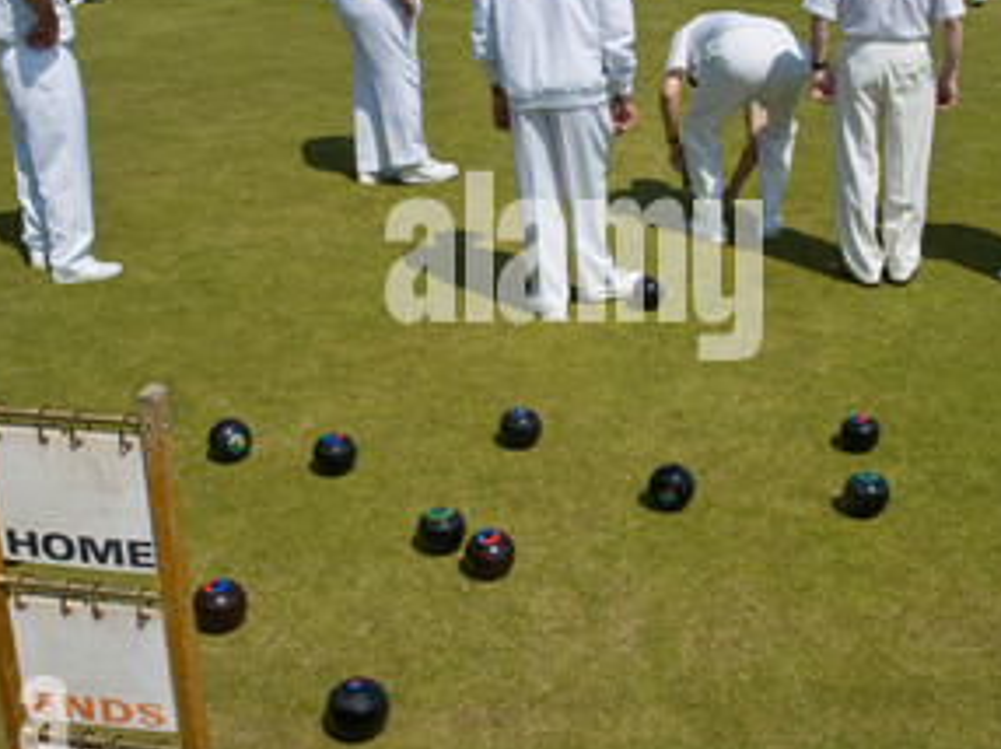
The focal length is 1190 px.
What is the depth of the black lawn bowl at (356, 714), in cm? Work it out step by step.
Opposite edges: (322, 712), (390, 711)
Real span: about 22.0 cm
Apparent span = sqrt((390 - 322)^2 + (712 - 711)^2) = 68 px
Distance from the camera = focal length * real span / apparent span = 1190 * 22.0 / 68 = 385.0 cm
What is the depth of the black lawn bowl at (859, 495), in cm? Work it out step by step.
Opposite edges: (834, 499), (890, 499)
Real span: about 24.0 cm
Apparent span = 890 - 834 = 56 px
Distance from the camera = focal length * real span / apparent span = 1190 * 24.0 / 56 = 510.0 cm
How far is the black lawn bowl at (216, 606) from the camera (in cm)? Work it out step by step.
Opposite edges: (220, 577), (220, 635)
Real span: about 21.3 cm
Apparent span = 635 - 577 = 58 px
Distance from the camera = focal length * real span / apparent span = 1190 * 21.3 / 58 = 437.0 cm
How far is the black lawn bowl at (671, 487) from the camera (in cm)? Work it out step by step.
Opposite edges: (644, 488), (695, 488)
Real span: about 21.9 cm
Apparent span = 695 - 644 = 51 px
Distance from the camera = focal length * real span / apparent span = 1190 * 21.9 / 51 = 511.0 cm
